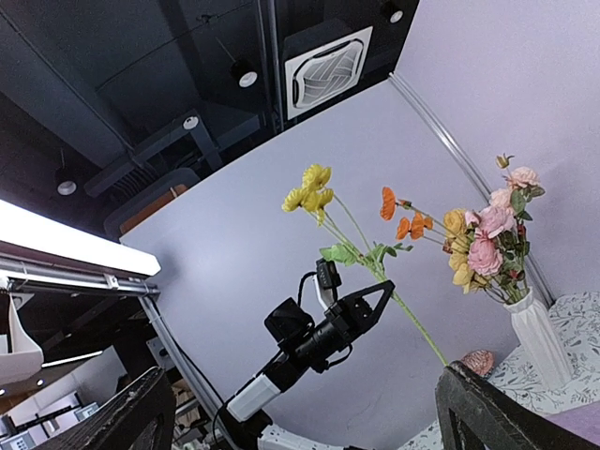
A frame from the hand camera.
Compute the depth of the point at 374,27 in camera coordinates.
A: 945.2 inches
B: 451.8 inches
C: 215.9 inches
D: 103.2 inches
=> D
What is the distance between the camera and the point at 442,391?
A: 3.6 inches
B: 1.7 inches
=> A
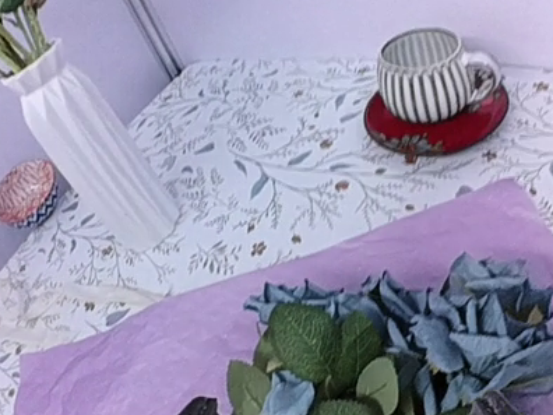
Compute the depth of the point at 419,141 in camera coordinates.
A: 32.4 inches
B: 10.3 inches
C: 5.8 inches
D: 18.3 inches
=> D
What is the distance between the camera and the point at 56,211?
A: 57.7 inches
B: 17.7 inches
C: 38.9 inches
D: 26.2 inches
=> D
